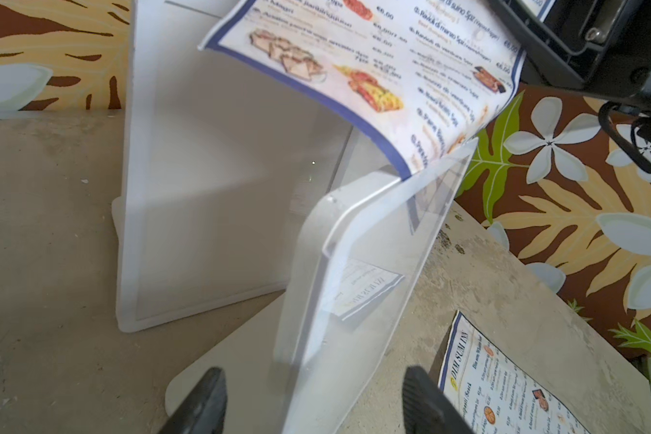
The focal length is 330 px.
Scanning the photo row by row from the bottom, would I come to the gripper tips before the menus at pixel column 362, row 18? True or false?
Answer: True.
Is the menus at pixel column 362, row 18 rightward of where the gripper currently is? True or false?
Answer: True.
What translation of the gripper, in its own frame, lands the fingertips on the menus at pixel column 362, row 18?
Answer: Right 2.1 cm / up 9.0 cm / forward 11.7 cm.
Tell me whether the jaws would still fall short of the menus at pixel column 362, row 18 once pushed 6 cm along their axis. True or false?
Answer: True.
